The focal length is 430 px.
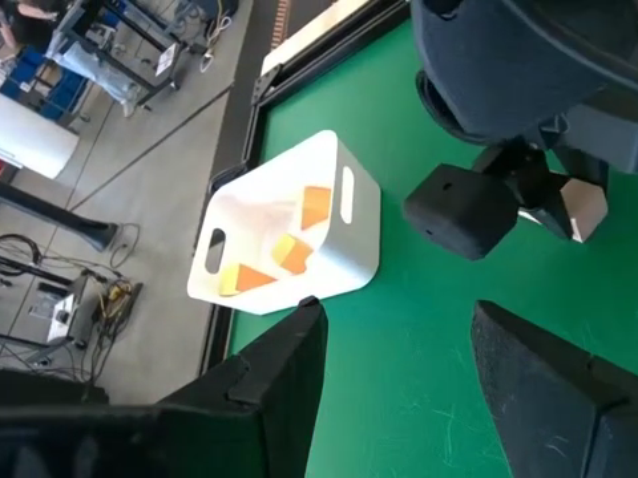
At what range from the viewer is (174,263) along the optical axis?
2.879 meters

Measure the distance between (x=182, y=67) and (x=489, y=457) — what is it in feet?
16.626

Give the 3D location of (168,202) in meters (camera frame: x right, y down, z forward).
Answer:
(-1.129, -0.276, 3.373)

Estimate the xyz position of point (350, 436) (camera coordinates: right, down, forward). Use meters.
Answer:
(0.026, 0.164, 0.353)

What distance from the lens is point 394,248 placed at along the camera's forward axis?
40.3 centimetres

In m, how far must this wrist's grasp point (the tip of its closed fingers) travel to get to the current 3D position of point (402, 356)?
0.257

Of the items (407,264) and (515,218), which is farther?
(407,264)

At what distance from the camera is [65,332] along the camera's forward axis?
3425mm

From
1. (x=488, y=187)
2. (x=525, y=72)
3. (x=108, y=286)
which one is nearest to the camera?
(x=525, y=72)

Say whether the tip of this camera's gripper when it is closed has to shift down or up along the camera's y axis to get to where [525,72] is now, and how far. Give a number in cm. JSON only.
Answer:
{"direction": "up", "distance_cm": 7.1}

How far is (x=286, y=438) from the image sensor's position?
7.1 centimetres

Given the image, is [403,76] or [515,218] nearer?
[515,218]

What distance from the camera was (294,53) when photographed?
2.461 feet

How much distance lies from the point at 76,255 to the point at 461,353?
4.497 metres

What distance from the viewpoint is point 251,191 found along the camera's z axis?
0.542 meters

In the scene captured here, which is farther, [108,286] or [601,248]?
[108,286]

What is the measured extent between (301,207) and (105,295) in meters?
3.329

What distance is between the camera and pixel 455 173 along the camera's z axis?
0.237 metres

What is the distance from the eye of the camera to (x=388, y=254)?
15.95 inches

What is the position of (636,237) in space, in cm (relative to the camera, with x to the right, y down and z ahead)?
(20.7, -0.1, 26.0)

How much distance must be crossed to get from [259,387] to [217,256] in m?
0.463

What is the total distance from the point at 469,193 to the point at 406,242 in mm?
180

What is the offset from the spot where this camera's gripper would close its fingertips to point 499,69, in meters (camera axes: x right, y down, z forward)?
(0.034, -0.072, 0.019)

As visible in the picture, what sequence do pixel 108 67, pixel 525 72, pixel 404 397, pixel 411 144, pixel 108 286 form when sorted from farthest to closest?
pixel 108 67 > pixel 108 286 > pixel 411 144 > pixel 404 397 > pixel 525 72

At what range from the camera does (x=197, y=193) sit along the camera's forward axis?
10.085 ft

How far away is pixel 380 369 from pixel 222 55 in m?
4.160

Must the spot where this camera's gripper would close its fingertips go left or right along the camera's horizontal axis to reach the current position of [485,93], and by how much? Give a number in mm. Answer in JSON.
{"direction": "right", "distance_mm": 32}
